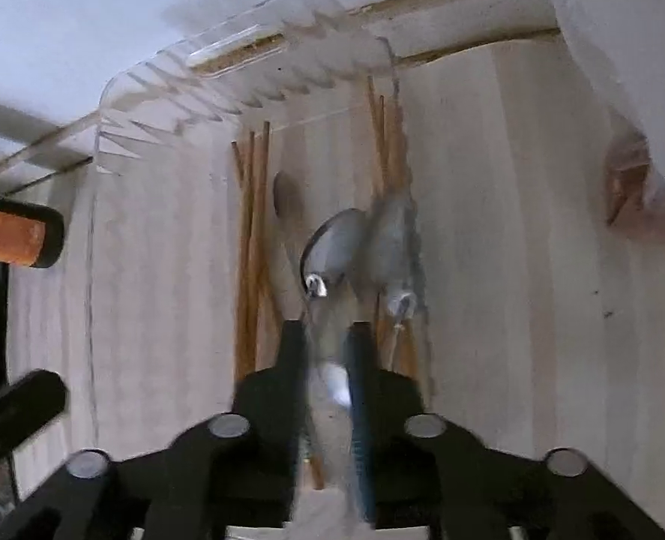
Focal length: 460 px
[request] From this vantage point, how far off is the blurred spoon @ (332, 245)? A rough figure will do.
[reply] 25 centimeters.
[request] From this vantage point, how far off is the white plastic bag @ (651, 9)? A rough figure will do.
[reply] 10 centimeters.
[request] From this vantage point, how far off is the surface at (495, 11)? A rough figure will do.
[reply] 21 centimeters.
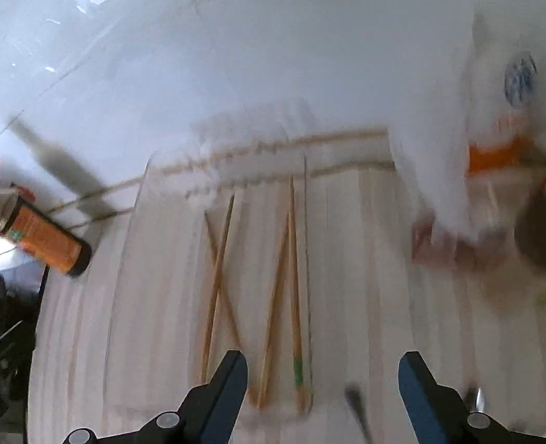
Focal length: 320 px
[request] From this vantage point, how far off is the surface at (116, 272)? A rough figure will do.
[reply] 38 centimeters.
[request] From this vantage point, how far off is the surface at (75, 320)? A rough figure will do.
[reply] 37 centimeters.
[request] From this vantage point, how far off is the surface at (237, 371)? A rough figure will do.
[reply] 10 centimeters.
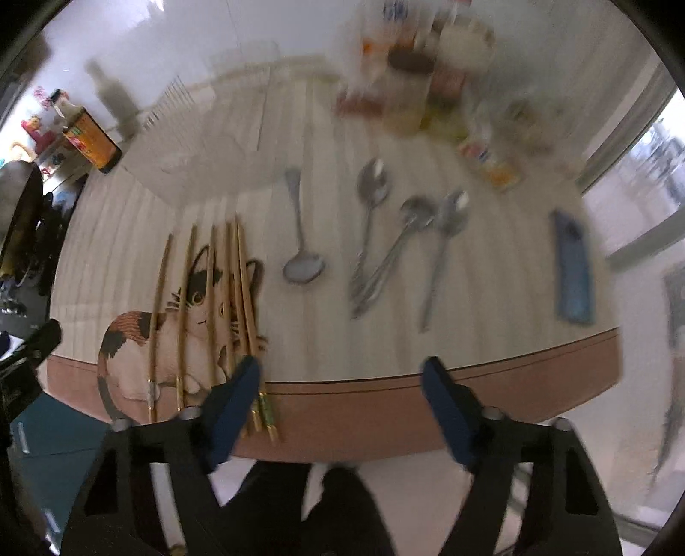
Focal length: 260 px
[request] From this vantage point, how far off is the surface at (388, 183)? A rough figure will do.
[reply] 28 centimeters.
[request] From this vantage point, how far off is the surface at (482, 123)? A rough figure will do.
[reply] 28 centimeters.
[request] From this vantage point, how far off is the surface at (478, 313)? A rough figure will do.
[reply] 24 centimeters.
